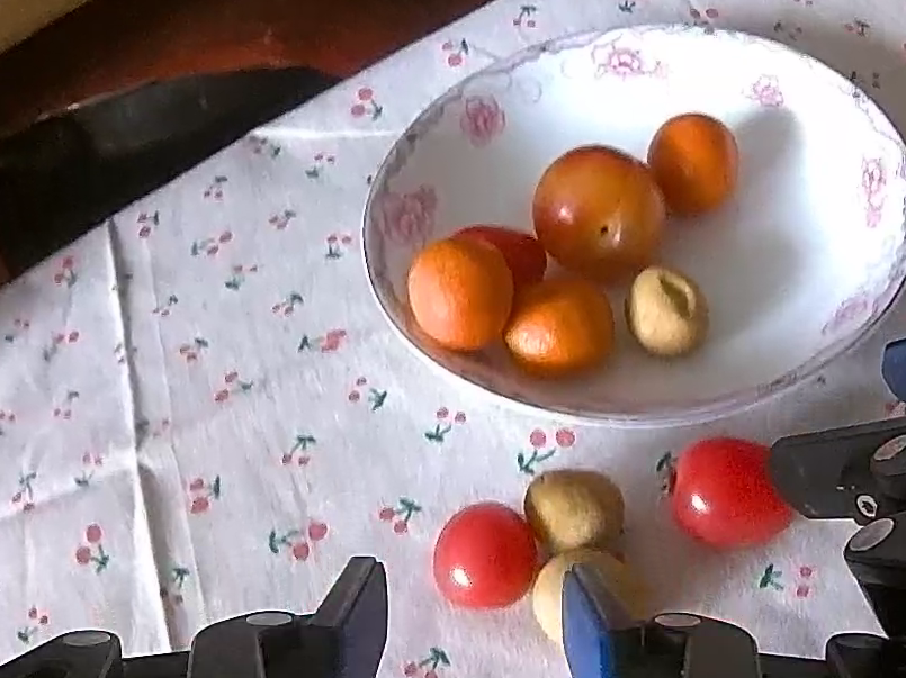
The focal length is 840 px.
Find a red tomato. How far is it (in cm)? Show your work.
Location: (485, 558)
Edges: (458, 607), (512, 509)
Apparent size = √((512 - 458)² + (607 - 509)²) = 112 px
Physical size ≈ 2.8 cm
Distance = focal length · physical size / apparent size = 840 · 2.8 / 112 = 21.0 cm
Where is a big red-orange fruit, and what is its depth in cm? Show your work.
Location: (598, 211)
Edges: (536, 189), (663, 237)
Apparent size = √((663 - 536)² + (237 - 189)²) = 136 px
Physical size ≈ 4.1 cm
Distance = focal length · physical size / apparent size = 840 · 4.1 / 136 = 25.3 cm
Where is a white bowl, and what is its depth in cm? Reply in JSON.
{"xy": [857, 305], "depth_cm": 22.2}
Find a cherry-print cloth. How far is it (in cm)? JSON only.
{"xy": [213, 417], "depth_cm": 27.7}
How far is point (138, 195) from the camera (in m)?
0.404
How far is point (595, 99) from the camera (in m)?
0.310
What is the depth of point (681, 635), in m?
0.103
